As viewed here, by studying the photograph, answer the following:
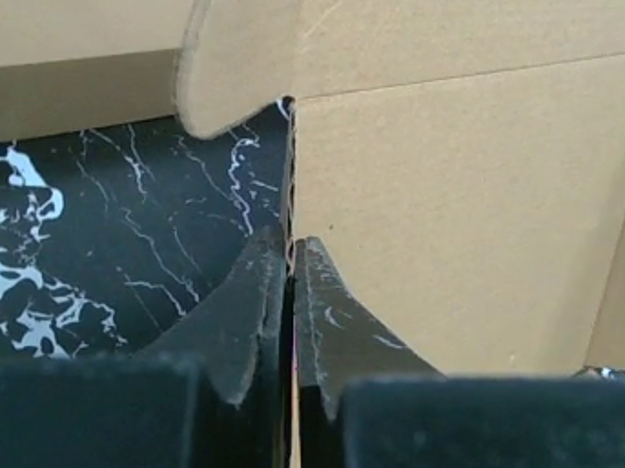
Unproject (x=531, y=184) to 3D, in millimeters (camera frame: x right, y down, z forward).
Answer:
(78, -18, 254)

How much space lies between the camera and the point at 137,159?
0.434 m

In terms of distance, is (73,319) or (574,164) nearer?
(574,164)

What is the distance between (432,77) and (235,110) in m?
0.069

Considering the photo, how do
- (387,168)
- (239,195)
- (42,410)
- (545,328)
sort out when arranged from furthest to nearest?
(239,195)
(545,328)
(387,168)
(42,410)

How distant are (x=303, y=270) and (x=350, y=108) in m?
0.062

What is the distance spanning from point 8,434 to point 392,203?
170mm

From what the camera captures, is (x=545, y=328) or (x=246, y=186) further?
(x=246, y=186)

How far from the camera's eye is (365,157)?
7.22 inches

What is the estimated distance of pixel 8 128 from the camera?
39.2 centimetres

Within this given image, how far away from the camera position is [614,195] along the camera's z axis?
31.4 centimetres

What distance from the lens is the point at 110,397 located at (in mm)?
35

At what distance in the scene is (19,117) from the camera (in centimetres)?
39.0

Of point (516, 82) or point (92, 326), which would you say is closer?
point (516, 82)

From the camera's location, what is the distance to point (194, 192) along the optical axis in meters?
0.439

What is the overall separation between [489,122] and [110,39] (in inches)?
10.07

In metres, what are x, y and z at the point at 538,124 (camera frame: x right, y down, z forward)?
(0.077, -0.037, 0.239)

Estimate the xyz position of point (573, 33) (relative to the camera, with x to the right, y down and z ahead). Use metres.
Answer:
(0.086, -0.066, 0.228)

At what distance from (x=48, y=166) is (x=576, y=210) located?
0.936ft

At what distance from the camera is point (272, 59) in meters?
0.145

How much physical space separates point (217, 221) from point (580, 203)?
0.724ft

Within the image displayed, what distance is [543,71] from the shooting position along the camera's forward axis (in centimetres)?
22.6

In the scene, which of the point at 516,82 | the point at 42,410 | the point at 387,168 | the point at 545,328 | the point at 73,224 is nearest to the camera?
the point at 42,410
